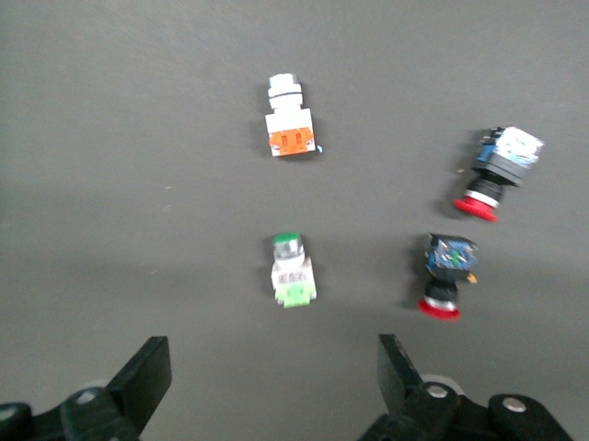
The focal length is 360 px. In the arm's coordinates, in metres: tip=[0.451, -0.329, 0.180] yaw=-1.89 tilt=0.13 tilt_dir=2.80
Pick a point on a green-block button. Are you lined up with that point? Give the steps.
Green-block button: at (292, 275)
Going straight down, the gripper lands at: (286, 254)
Offset right in the picture ≈ 0.005 m
Offset up in the picture ≈ -0.018 m
Picture right, in the arm's axes = (cos(yaw), sin(yaw)) = (cos(-1.89), sin(-1.89)) = (-0.314, -0.949)
Picture up, in the arm's axes = (-sin(yaw), cos(yaw)) = (0.949, -0.314)
Move = offset right × picture right + offset up × picture up = 0.005 × (-0.314, -0.949) + (-0.018) × (0.949, -0.314) = (-0.019, 0.001) m
Target = tip + move = (0.451, -0.329) + (-0.019, 0.001) = (0.432, -0.328) m
Length of the move = √((-0.019)² + 0.001²) = 0.019 m
Lined up (within 0.02 m)? 0.019 < 0.02, so yes
